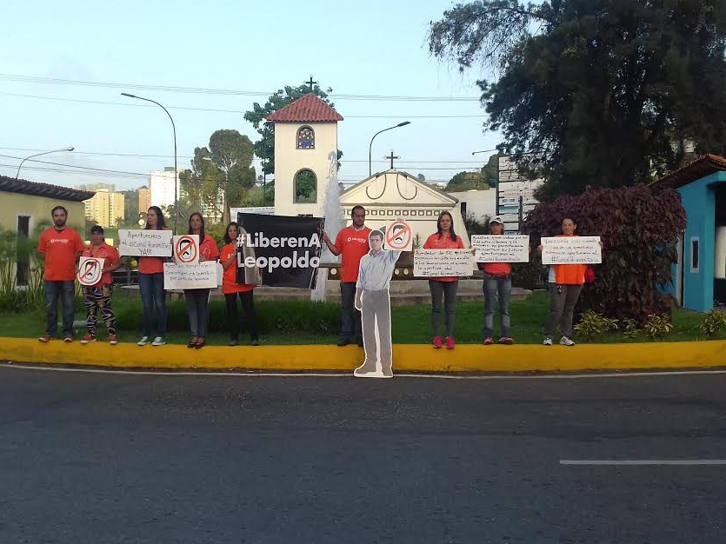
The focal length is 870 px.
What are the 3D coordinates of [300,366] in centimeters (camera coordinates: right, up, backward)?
(-78, -118, -1078)

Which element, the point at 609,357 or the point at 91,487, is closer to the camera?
the point at 91,487

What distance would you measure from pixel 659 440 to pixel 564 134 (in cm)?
2605

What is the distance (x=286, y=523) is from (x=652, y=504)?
84.0 inches

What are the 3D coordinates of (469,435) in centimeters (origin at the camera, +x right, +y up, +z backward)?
(84, -130, -691)

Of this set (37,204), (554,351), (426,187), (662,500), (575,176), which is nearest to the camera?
(662,500)

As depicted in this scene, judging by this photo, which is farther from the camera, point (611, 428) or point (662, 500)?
point (611, 428)

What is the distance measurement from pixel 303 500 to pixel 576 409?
366 cm

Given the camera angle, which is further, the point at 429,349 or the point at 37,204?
the point at 37,204

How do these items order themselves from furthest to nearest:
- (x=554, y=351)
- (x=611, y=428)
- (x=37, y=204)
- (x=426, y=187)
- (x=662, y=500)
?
(x=426, y=187)
(x=37, y=204)
(x=554, y=351)
(x=611, y=428)
(x=662, y=500)

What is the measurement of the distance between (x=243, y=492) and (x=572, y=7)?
91.4 ft

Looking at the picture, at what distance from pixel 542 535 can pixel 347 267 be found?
6.57m

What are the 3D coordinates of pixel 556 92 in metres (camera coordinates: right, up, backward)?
(6.66, 6.21, -30.27)

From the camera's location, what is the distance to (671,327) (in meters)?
12.4

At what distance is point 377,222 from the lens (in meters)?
42.8

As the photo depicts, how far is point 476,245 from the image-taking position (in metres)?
11.3

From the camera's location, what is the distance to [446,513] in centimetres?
495

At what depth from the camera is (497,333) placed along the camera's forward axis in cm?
1255

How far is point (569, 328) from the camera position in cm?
1118

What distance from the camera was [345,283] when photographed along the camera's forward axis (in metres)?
10.9

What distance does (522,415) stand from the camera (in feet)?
25.4

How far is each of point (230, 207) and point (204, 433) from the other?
208 feet

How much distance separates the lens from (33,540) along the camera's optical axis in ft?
14.5
